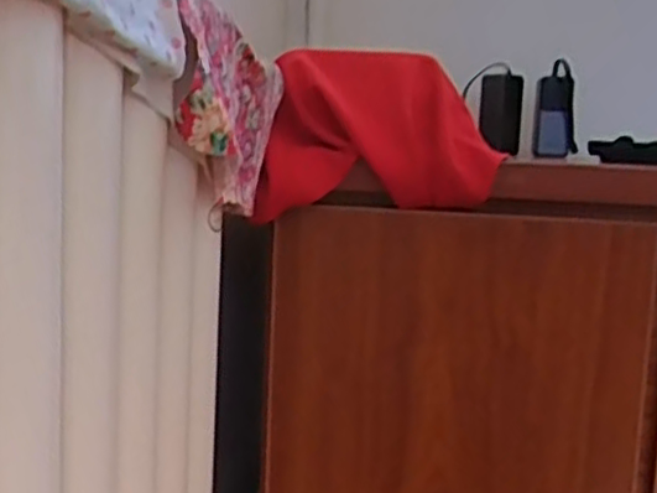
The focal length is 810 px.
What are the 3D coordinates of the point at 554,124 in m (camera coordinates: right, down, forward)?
(0.364, -0.196, 1.314)

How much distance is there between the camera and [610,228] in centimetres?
78.6

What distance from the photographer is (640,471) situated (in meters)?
0.838

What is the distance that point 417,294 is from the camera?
2.702 ft

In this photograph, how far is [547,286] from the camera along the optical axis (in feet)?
2.663

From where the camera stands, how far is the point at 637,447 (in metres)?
0.832

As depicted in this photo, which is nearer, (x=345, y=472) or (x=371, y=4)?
(x=345, y=472)

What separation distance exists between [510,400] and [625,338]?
0.129 meters

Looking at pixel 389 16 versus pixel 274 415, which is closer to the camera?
pixel 274 415

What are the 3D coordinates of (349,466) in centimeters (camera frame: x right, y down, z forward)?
(2.2, 23.2, 85.7)

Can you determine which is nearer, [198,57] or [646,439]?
[198,57]

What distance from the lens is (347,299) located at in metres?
0.829

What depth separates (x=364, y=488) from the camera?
862 mm

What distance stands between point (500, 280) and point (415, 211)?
11.2 centimetres

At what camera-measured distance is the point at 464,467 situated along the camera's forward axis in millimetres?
840

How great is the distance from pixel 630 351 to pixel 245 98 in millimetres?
462

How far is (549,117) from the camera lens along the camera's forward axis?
1323 millimetres

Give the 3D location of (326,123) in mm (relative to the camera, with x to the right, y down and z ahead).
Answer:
(-2, -120, 789)

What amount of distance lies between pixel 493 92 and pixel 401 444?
674 millimetres

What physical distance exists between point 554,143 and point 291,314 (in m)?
0.680

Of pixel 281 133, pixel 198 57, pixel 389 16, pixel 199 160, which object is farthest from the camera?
pixel 389 16

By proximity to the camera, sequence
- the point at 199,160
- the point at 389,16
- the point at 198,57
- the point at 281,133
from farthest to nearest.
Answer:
the point at 389,16 → the point at 281,133 → the point at 199,160 → the point at 198,57

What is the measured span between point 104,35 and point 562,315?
1.925ft
